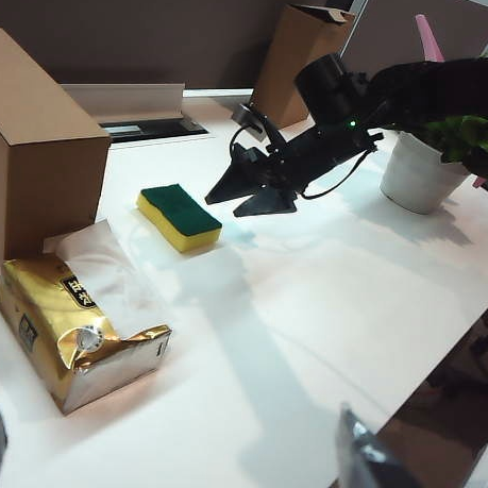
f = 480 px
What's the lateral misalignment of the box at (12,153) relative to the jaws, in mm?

left: 153

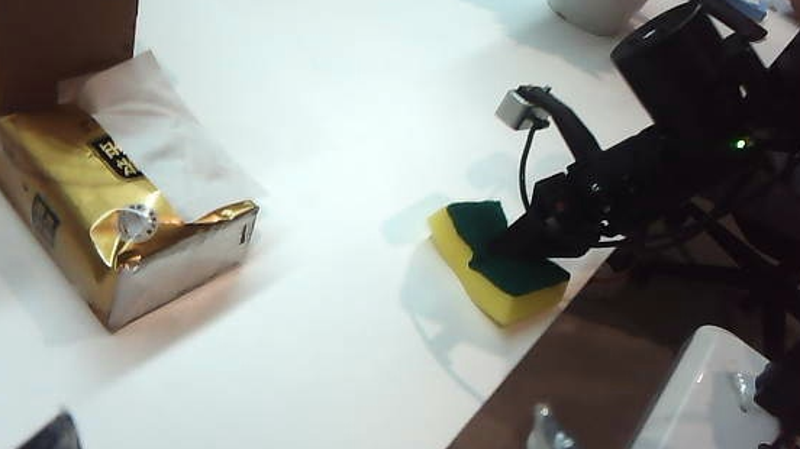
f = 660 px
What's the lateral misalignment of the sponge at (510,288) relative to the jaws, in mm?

right: 108

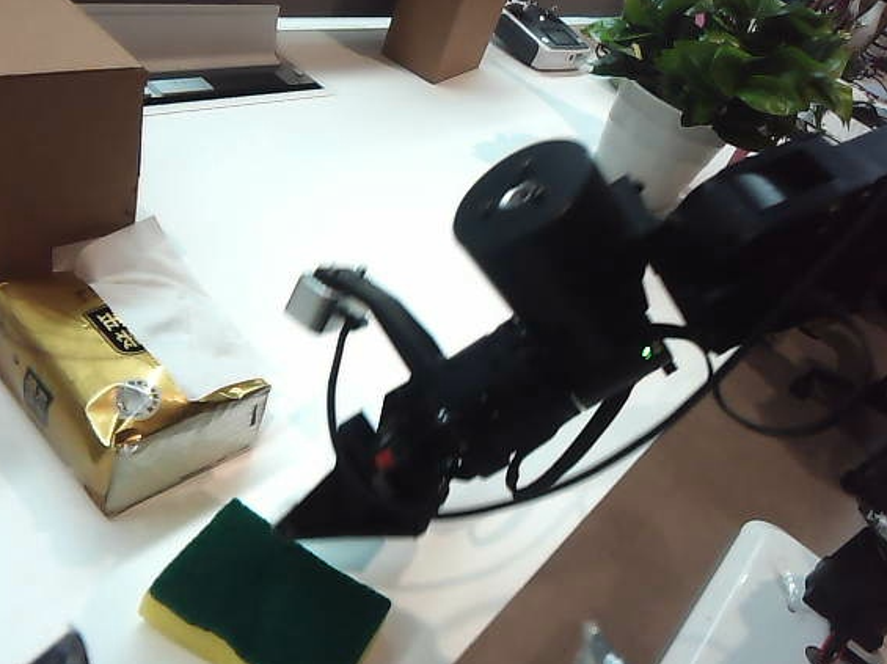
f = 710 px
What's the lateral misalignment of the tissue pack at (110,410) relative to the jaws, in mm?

left: 140

